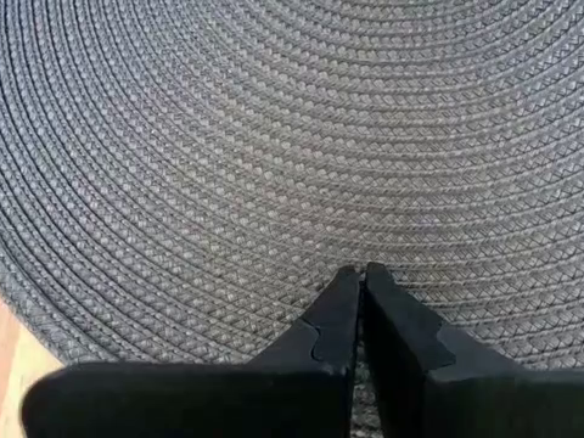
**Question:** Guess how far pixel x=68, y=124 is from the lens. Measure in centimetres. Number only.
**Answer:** 13.6

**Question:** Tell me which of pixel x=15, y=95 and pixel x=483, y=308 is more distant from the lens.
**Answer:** pixel x=15, y=95

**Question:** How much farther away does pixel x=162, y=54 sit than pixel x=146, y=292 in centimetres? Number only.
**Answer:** 3.0

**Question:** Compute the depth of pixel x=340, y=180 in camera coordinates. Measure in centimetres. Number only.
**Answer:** 12.2

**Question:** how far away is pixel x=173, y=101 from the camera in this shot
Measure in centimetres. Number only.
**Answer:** 13.9

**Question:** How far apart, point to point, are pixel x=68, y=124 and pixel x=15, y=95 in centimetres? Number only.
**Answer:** 2.1

